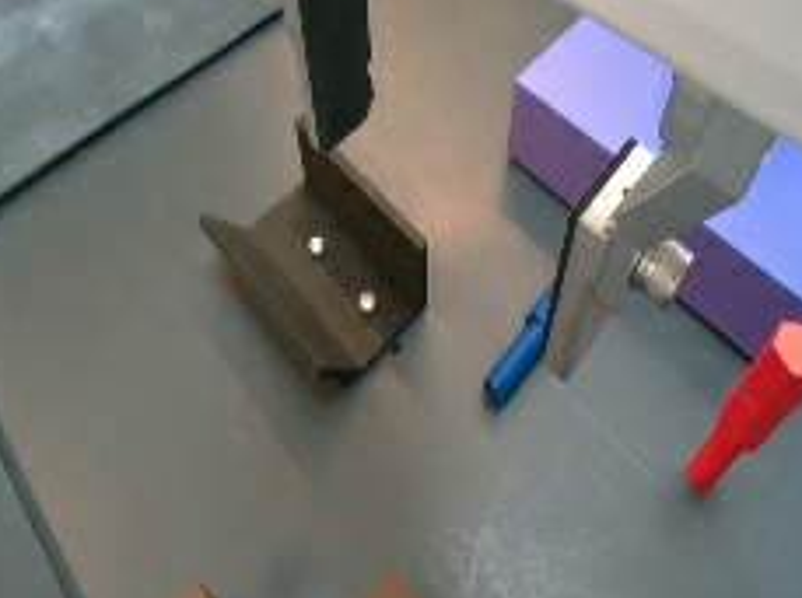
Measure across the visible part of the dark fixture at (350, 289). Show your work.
Actual size ≈ 11.8 cm
Opposite edges: (274, 204), (393, 337)
Apparent size = √((393 − 274)² + (337 − 204)²) = 178 px
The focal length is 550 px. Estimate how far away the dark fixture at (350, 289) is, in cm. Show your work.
Distance from the camera = focal length × actual size / apparent size = 550 × 11.8 / 178 = 36.5 cm
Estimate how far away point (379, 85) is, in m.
0.454
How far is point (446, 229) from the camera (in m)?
0.388
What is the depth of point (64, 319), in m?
0.356
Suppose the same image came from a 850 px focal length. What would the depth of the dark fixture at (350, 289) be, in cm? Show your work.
Distance from the camera = focal length × actual size / apparent size = 850 × 11.8 / 178 = 56.3 cm
